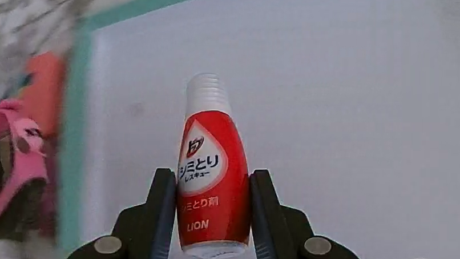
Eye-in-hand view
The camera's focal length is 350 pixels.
<question>Let's figure out how wide the red stain-remover bottle located at [212, 177] is. Roughly is fine. Tell me briefly.</question>
<answer>Looks like 2 centimeters.</answer>
<question>Compute the depth of the red stain-remover bottle located at [212, 177] in camera coordinates. Roughly is fine. Tell me briefly.</question>
<answer>Looks like 11 centimeters.</answer>
